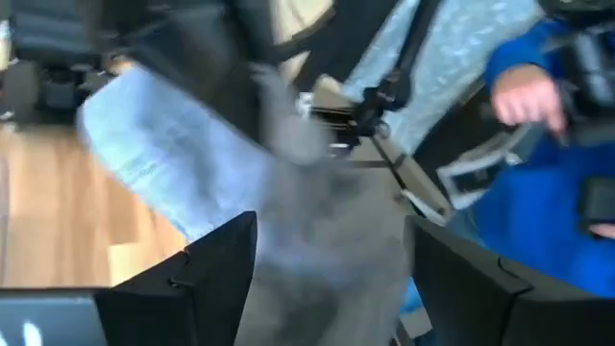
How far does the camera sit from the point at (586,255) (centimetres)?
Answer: 55.2 cm
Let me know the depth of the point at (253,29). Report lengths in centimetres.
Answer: 11.1 cm
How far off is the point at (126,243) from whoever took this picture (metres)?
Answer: 0.384 m
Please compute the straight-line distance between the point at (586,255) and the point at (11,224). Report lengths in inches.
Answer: 33.8 in
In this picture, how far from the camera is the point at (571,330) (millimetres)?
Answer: 48 mm
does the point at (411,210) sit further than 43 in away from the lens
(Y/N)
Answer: Y
